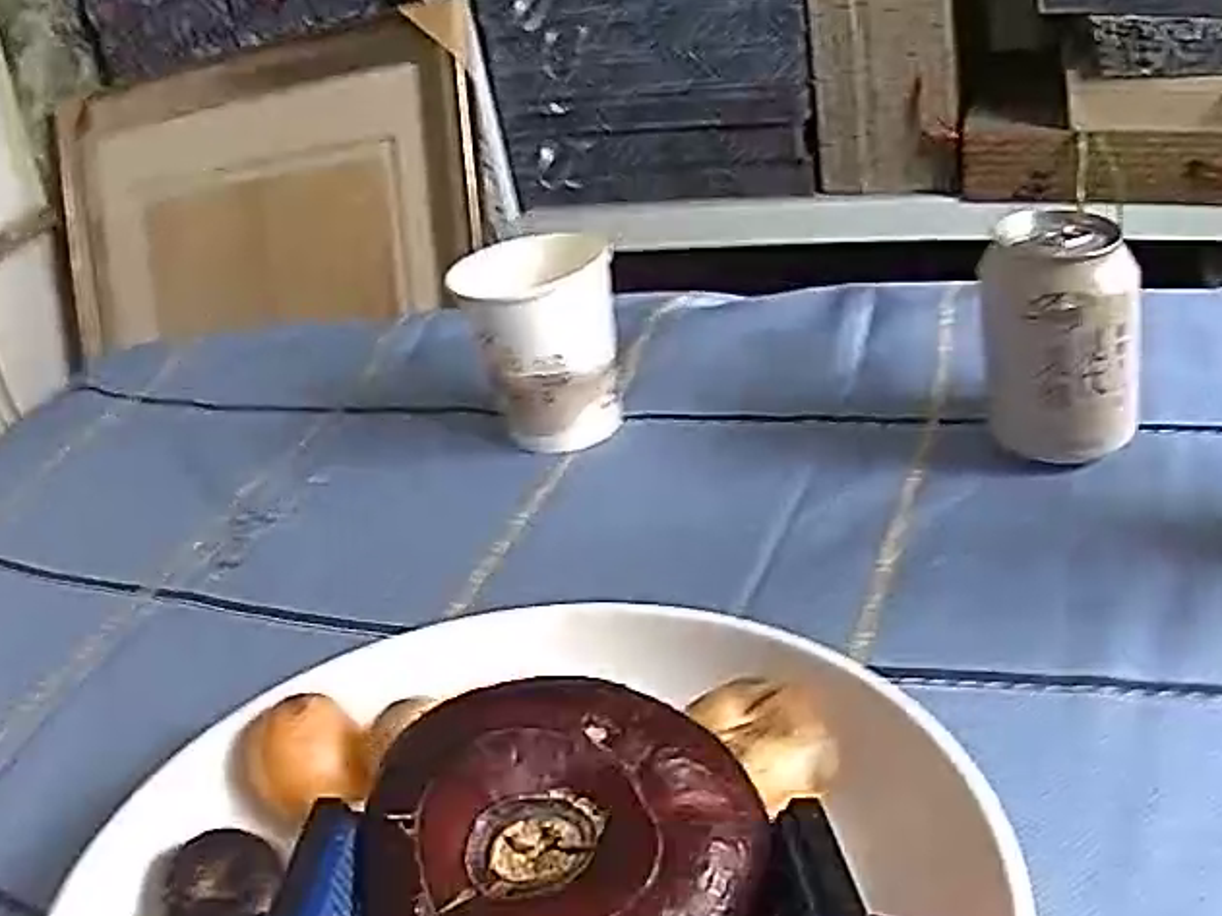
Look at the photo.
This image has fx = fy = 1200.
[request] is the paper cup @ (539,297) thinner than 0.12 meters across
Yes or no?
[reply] yes
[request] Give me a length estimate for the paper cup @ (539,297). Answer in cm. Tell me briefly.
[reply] At its longest, the paper cup @ (539,297) measures roughly 10.1 centimeters.
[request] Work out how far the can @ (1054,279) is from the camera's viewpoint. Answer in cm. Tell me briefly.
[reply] From the lens, the can @ (1054,279) is about 40.9 centimeters away.
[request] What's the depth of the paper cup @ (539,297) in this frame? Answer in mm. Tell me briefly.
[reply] In camera coordinates, the paper cup @ (539,297) has a depth of 497 millimeters.
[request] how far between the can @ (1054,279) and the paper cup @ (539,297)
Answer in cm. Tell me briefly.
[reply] A string stretched from the can @ (1054,279) to the paper cup @ (539,297) would measure 21.1 centimeters.
